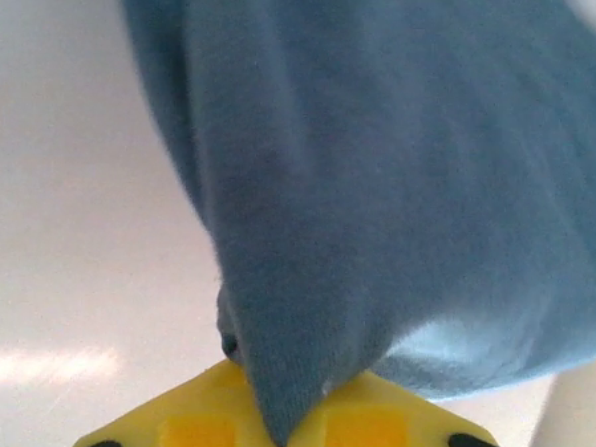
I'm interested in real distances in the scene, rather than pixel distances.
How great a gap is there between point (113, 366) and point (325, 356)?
0.149 metres

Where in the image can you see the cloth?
[382,135]

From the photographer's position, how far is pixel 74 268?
0.597 ft

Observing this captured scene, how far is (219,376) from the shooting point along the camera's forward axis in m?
0.082

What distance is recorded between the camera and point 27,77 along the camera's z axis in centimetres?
15.2

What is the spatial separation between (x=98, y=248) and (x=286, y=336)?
123mm

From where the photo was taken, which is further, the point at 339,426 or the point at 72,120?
the point at 72,120

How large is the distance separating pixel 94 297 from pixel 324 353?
0.439ft

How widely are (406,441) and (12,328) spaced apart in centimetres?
15.2

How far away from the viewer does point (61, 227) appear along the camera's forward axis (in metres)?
0.174

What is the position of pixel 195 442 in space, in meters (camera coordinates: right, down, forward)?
(-0.014, 0.030, 0.073)

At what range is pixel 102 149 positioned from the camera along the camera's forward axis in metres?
0.175

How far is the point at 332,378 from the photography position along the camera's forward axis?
7.9 centimetres

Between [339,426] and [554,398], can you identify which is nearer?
[339,426]

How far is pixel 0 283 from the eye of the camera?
16.5 centimetres

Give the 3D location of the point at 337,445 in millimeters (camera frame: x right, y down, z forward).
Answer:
(5, 30, 72)

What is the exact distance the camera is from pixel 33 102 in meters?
0.155
